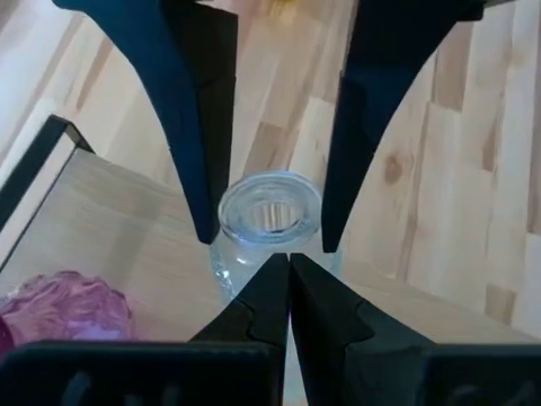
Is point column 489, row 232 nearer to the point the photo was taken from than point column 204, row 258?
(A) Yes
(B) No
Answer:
(B) No
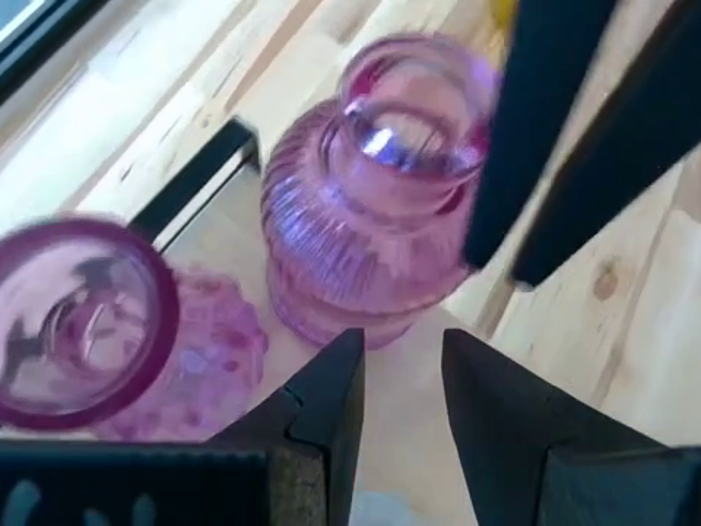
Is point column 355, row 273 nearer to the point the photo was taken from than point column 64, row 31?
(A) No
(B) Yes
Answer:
(B) Yes
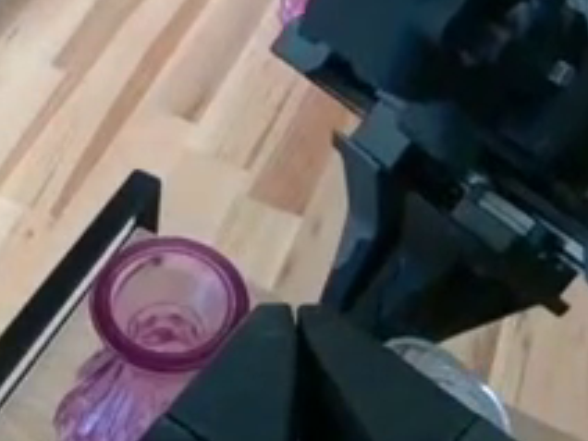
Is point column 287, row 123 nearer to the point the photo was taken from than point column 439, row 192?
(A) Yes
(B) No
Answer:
(B) No
